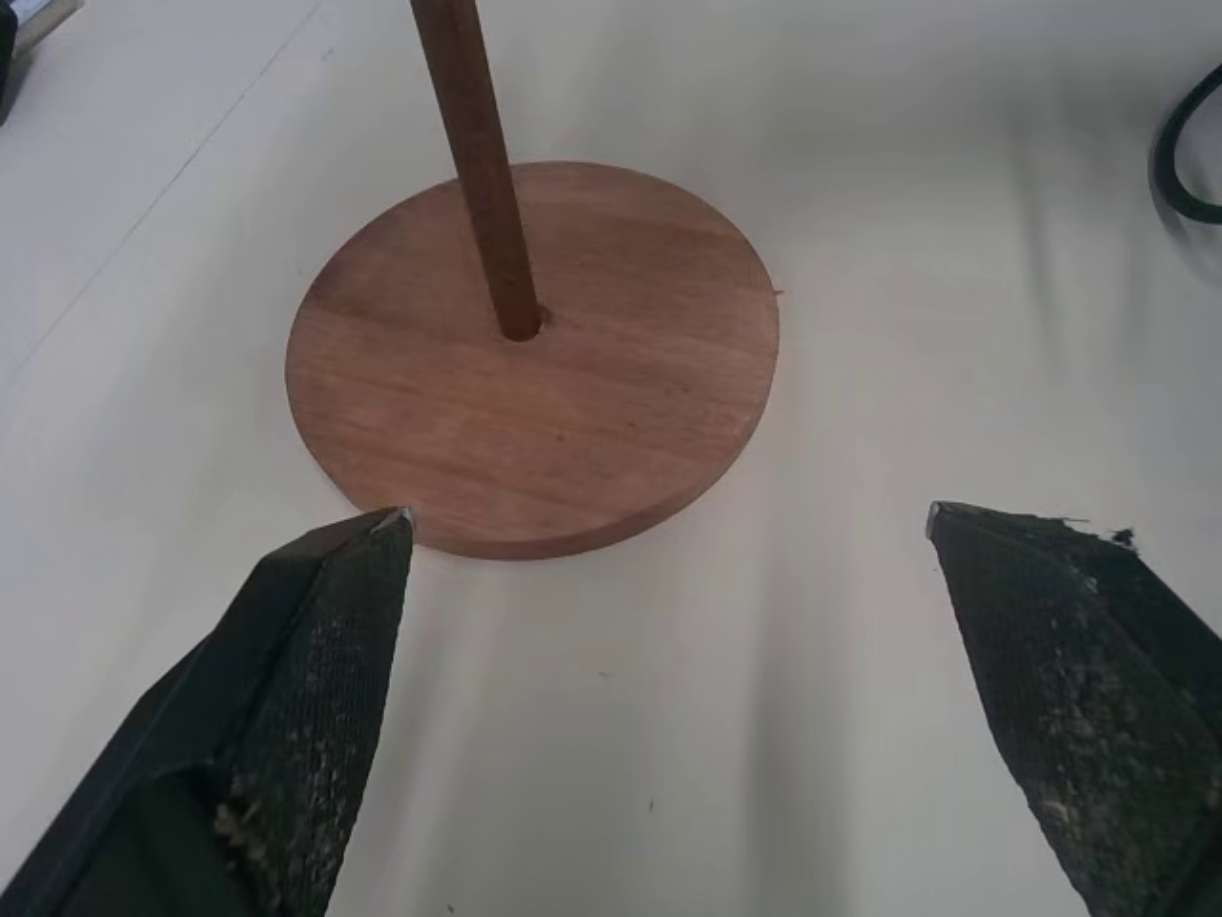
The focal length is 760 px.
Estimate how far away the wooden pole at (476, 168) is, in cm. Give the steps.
True size: about 1.2 cm
Edge pixels: (456, 174), (506, 160)
Apparent size = sqrt((506 - 456)^2 + (174 - 160)^2) = 52 px
Depth = focal length * true size / apparent size = 760 * 1.2 / 52 = 17.5 cm
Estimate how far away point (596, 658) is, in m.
0.172
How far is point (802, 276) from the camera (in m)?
0.235
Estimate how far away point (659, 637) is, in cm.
17.4
